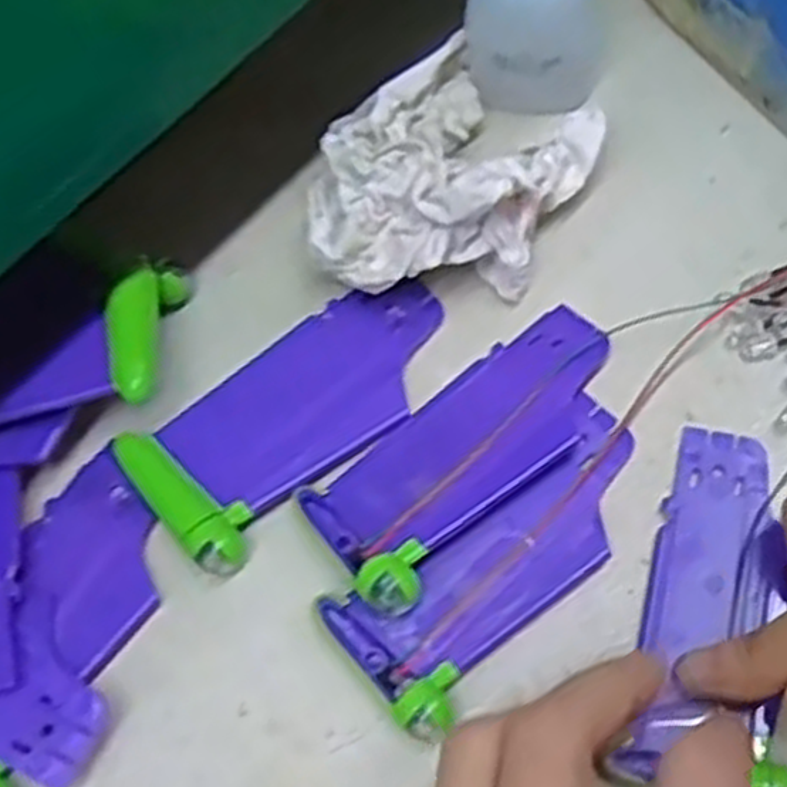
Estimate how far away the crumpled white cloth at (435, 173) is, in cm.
28.2
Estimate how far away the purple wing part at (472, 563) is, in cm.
26.1
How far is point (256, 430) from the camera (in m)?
0.27
